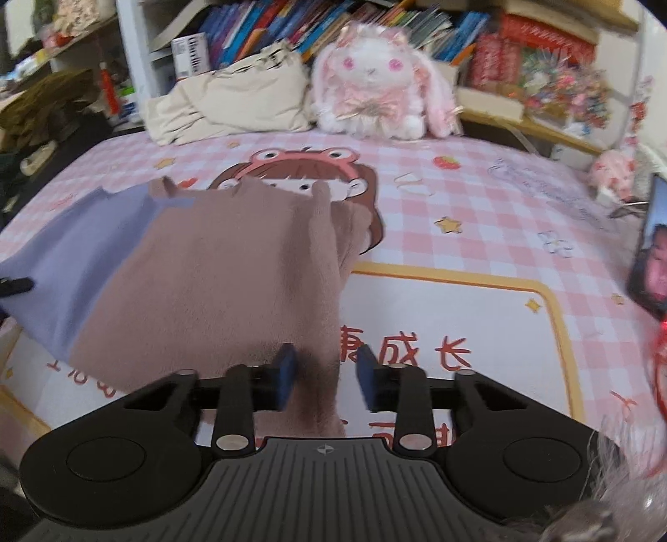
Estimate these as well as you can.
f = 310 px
Guess how far the surface at (271, 109) is from the lens. Roughly is fine. Say it as you would aloud.
Forty-four centimetres

Which one is closer up, the surface at (97, 171) or the pink plush rabbit located at (375, 79)?
The pink plush rabbit located at (375, 79)

From where the camera stands, is the cream garment located at (234, 96) or the surface at (381, 151) closer?
The surface at (381, 151)

Need depth of the surface at (459, 350) from the camera. Roughly is fine. Say it as you would aloud.
Nineteen centimetres

